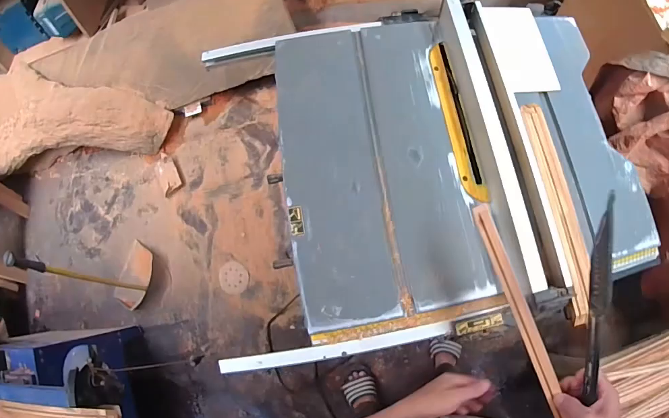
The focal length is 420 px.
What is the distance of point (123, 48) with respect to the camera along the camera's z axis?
1591 millimetres

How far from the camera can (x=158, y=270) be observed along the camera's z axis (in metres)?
1.68

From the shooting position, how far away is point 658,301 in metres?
1.09

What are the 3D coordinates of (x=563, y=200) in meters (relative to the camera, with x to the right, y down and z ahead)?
(0.386, -0.012, 0.628)

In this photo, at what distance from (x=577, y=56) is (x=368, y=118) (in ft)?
1.58

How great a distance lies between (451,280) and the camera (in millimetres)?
640

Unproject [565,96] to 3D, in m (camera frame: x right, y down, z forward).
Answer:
(0.455, -0.230, 0.716)

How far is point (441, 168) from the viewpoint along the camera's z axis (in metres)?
0.69

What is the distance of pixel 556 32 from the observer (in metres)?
0.77

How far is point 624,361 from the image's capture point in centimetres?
86.5

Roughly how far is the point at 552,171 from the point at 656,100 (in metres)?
0.69

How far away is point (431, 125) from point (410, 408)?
477mm

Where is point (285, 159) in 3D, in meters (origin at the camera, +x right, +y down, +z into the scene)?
(-0.087, -0.083, 0.718)

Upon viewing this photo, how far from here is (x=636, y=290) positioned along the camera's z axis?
1.21 meters

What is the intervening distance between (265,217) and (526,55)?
1209 mm

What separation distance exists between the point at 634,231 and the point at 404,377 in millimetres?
1038

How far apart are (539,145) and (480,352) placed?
106.2cm

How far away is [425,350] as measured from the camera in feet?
4.81
